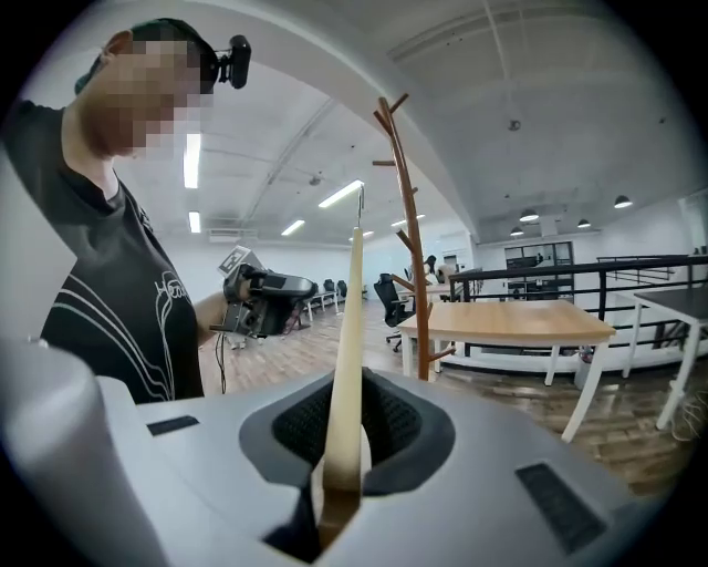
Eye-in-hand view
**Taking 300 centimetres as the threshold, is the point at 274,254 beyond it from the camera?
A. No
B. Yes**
B

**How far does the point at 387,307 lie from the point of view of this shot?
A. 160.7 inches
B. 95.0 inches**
B

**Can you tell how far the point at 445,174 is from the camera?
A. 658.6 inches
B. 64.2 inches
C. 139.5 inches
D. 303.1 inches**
B

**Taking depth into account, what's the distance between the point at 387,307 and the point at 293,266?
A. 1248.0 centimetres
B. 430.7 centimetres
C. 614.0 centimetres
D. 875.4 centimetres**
B

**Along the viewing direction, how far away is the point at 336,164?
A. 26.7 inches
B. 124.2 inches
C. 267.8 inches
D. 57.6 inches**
B

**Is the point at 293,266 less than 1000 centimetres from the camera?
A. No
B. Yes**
B

